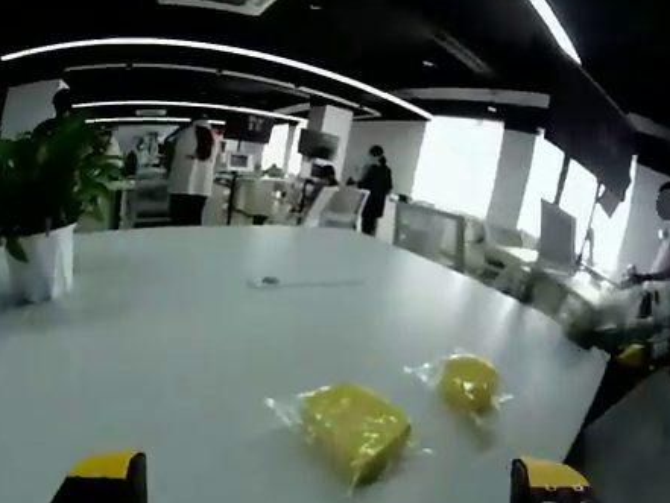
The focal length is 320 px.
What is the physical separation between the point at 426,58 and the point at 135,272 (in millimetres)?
3853

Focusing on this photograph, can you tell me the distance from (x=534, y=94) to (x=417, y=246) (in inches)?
115.80

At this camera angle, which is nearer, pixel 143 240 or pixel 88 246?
pixel 88 246

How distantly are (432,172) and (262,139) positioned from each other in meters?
2.888

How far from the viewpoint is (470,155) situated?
4.429 meters

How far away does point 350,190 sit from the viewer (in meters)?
3.059

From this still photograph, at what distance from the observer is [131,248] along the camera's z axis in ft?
2.240

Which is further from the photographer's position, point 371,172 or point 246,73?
point 246,73

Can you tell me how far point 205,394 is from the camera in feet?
0.977

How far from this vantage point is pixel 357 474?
22.1 centimetres

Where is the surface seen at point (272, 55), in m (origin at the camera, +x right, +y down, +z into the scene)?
(-0.732, -2.454, 3.383)

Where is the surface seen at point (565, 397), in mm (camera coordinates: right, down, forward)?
(399, 227, 401)

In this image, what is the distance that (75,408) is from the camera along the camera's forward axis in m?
0.215

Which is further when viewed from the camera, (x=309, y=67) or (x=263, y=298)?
(x=309, y=67)

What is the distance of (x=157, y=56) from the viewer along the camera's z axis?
387.3 cm

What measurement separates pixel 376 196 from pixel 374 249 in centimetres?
252.2

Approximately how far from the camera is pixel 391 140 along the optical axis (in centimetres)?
553.0

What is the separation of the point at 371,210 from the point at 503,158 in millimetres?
2232

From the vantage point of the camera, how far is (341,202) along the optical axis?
3096 millimetres

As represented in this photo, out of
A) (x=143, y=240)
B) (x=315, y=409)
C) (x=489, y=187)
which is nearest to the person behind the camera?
(x=315, y=409)

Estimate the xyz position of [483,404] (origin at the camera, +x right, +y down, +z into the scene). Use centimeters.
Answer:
(19.7, 19.2, 35.2)

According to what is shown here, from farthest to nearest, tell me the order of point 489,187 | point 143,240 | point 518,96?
point 489,187 > point 518,96 > point 143,240

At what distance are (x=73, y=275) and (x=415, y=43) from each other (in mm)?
3646
